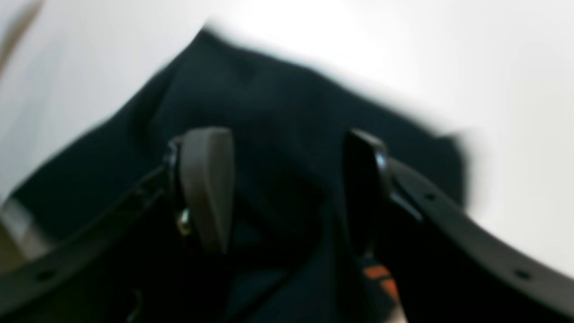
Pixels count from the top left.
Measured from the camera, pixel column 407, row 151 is 221 millimetres away.
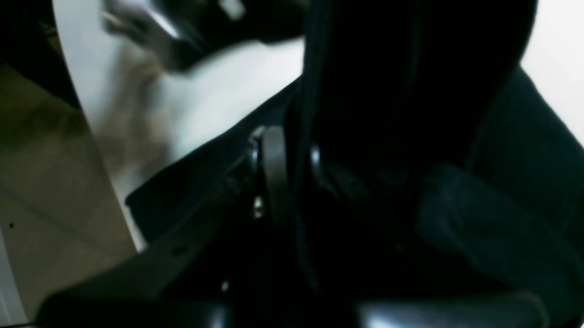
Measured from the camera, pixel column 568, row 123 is 174 millimetres away.
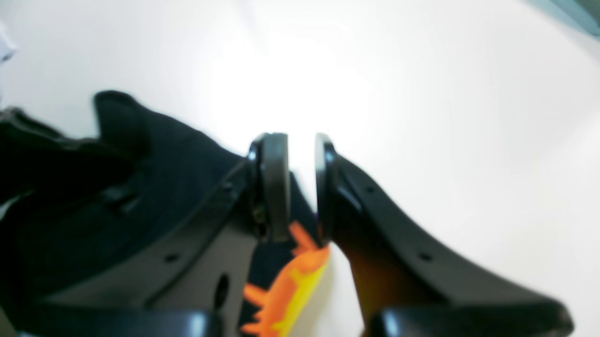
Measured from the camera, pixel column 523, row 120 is 277 millimetres away.
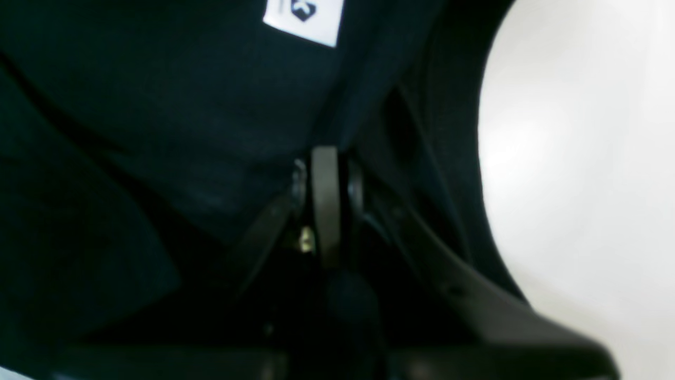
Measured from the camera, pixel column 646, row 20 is 124 millimetres away.
